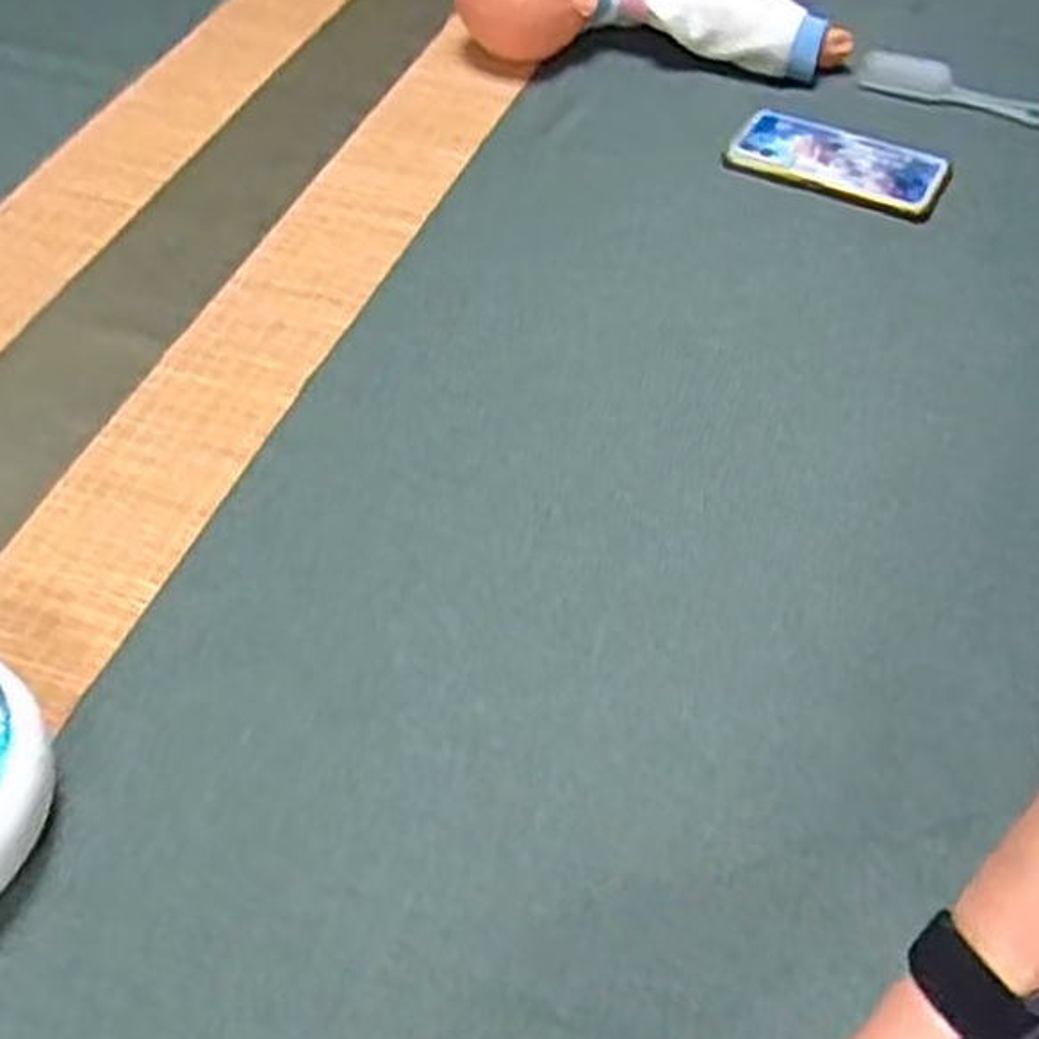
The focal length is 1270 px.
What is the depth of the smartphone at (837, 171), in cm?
99.3
